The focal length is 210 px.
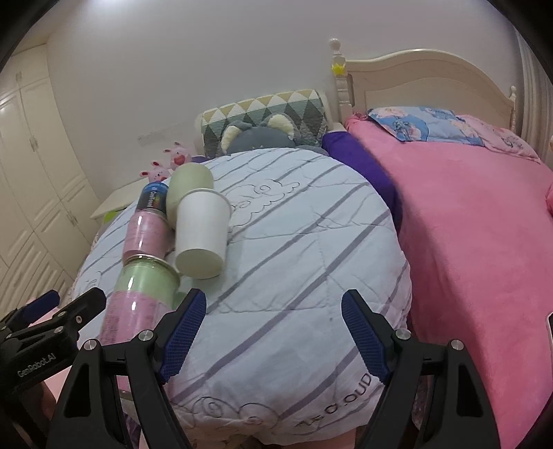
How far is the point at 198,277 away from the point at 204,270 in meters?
0.016

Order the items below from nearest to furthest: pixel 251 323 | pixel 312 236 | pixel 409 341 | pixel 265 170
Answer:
pixel 409 341, pixel 251 323, pixel 312 236, pixel 265 170

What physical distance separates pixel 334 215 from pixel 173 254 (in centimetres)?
21.5

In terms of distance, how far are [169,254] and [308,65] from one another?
1.185m

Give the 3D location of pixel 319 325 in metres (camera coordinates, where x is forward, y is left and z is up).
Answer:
(0.153, -0.035, -0.079)

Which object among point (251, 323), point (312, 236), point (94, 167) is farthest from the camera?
point (94, 167)

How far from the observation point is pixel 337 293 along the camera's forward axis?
17.2 cm

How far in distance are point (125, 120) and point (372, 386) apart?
5.742ft

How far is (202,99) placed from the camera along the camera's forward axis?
107.3cm

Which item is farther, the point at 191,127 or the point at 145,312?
the point at 191,127

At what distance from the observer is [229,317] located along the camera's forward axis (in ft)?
0.575

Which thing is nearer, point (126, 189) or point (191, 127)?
point (191, 127)

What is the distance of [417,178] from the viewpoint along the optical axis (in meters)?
0.551

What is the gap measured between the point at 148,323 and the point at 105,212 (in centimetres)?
154.9

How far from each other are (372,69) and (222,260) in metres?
1.272

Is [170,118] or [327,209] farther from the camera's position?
[170,118]

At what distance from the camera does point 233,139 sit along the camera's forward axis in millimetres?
956

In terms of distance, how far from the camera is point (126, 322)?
122mm

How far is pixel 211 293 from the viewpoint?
0.663 ft

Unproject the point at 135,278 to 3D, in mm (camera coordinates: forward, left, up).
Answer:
(158, 127, -47)

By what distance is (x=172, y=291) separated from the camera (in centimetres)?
18.5

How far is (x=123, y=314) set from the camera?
12.7cm

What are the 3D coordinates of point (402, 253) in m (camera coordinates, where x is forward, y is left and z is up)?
(0.225, -0.153, -0.033)
